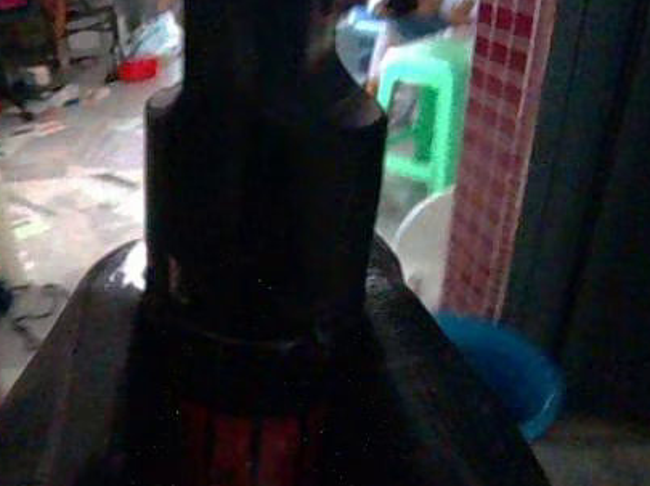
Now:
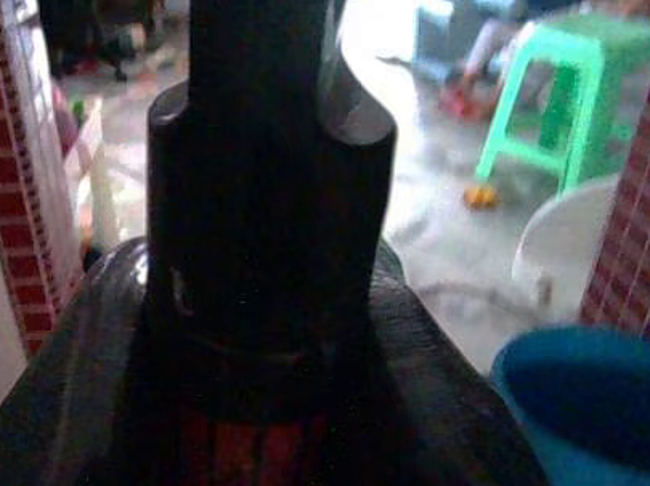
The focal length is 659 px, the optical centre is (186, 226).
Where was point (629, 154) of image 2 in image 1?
[461, 159]
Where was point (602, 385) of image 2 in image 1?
hidden
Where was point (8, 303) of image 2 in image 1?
out of view
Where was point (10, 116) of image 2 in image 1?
out of view
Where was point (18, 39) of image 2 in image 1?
out of view
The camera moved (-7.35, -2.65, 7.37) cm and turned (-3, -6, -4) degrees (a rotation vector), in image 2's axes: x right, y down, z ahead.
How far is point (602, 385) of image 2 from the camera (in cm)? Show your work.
Same point in image 1: hidden, so can't triangulate
Depth by eye ≈ 90.4 cm
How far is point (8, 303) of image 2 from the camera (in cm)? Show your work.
Same point in image 1: out of view, so can't triangulate
Depth by eye ≈ 92.1 cm
